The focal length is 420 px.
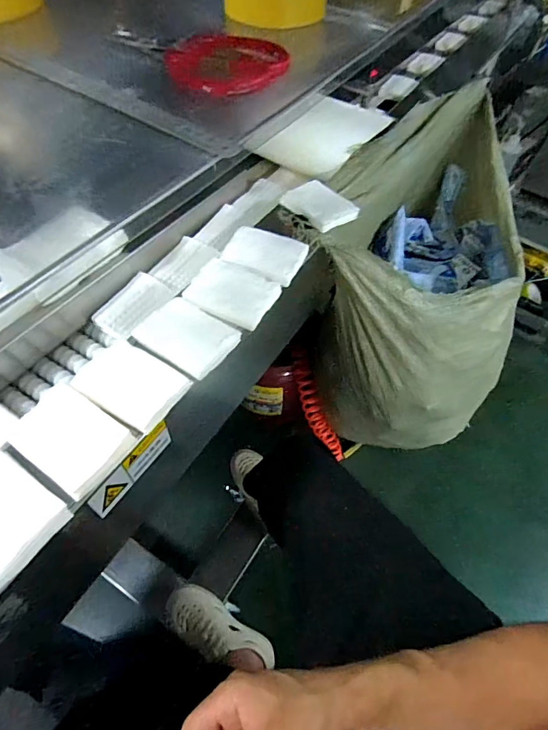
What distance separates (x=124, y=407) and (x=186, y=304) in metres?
0.149

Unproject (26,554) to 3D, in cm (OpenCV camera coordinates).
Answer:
(-19.8, 15.2, 32.7)

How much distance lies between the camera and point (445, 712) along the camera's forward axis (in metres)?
0.328

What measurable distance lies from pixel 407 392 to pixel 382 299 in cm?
23.0

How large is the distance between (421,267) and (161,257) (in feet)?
1.736

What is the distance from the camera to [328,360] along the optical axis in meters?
0.892

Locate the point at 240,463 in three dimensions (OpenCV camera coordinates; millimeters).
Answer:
(-93, 273, 1144)

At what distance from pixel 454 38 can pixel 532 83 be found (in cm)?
105.9

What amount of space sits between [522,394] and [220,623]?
4.800ft

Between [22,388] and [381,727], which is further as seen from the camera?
[22,388]

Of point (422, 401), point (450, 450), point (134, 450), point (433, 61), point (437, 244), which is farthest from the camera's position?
point (450, 450)

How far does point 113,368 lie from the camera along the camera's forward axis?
435 millimetres

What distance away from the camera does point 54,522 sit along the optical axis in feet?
1.122

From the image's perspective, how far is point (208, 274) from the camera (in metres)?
0.523

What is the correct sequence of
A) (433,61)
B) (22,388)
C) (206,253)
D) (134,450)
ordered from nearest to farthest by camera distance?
(134,450) < (22,388) < (206,253) < (433,61)

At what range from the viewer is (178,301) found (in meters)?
0.494

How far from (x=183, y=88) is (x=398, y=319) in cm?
44.5

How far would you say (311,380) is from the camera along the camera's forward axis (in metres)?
1.145

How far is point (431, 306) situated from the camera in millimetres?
657

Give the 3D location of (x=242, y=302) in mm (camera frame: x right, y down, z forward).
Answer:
(-37, -73, 490)

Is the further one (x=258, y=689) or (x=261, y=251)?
(x=261, y=251)

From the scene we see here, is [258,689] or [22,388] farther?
[22,388]

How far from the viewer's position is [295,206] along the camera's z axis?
607 mm
